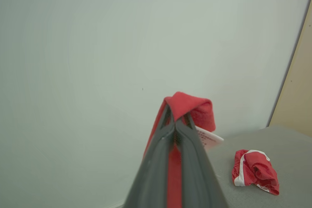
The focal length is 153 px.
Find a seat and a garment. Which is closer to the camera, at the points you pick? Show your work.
Seat: at (304, 158), depth ≈ 78.5 cm
Garment: at (254, 171), depth ≈ 55.0 cm
Compare the depths: 55.0 < 78.5
Closer to the camera: garment
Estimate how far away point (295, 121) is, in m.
1.213
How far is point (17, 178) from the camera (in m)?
0.419
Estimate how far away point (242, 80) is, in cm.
102.5
